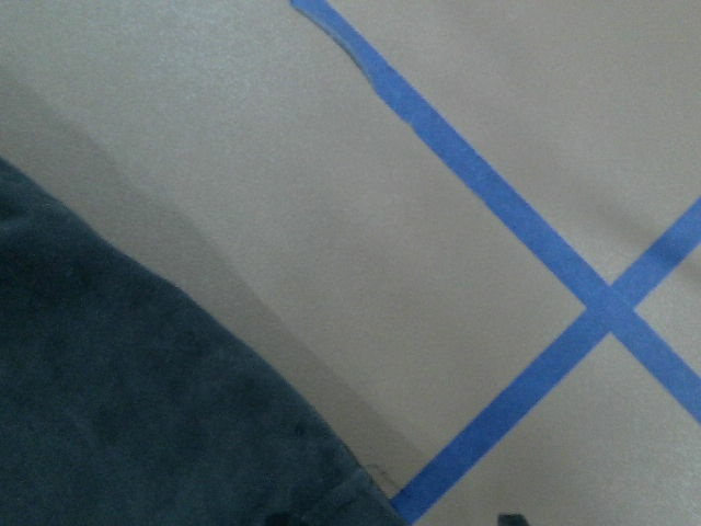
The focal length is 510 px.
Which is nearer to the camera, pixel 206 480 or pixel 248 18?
pixel 206 480

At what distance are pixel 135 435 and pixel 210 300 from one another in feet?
0.151

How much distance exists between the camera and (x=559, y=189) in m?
0.163

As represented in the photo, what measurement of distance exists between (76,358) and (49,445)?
2.8 centimetres

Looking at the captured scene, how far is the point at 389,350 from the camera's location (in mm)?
160

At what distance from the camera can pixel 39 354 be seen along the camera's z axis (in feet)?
0.500

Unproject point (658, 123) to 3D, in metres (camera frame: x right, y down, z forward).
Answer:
(0.099, -0.045, 0.163)

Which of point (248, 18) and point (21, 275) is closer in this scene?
point (21, 275)

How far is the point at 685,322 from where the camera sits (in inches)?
6.22

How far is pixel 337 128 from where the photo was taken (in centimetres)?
16.7

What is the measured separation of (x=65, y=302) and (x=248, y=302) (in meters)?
0.054

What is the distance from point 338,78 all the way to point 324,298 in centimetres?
7.3

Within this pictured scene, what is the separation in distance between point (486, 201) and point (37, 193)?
0.462 feet

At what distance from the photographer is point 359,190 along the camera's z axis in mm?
165

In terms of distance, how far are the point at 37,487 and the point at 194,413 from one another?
0.176ft

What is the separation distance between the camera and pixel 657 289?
0.522ft

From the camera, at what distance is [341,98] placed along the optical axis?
6.59 inches

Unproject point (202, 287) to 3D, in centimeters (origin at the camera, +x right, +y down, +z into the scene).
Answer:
(-4.8, 0.9, 16.4)

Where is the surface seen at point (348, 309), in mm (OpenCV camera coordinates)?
(-1, 15, 162)

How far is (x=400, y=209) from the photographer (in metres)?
0.164
